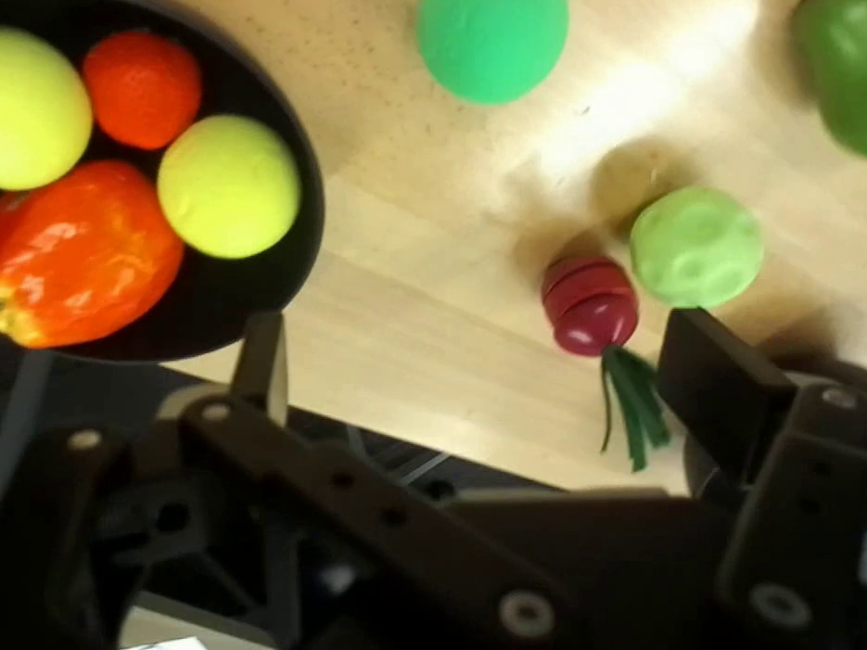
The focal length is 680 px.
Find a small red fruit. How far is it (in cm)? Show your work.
Position in the image: (143, 90)
Edges: (92, 105), (200, 72)
Size in the image = √((200 − 92)² + (105 − 72)²) = 113 px
Actual size ≈ 4.4 cm
Depth = focal length × actual size ÷ size in the image = 680 × 4.4 ÷ 113 = 26.5 cm
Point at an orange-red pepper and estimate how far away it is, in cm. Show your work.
Position in the image: (79, 257)
Edges: (35, 190), (107, 336)
Size in the image = √((107 − 35)² + (336 − 190)²) = 163 px
Actual size ≈ 6.8 cm
Depth = focal length × actual size ÷ size in the image = 680 × 6.8 ÷ 163 = 28.4 cm
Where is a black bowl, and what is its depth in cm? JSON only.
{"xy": [217, 302], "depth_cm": 34.1}
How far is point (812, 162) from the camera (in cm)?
37.4
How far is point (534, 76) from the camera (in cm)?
26.5
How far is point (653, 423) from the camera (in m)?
0.329
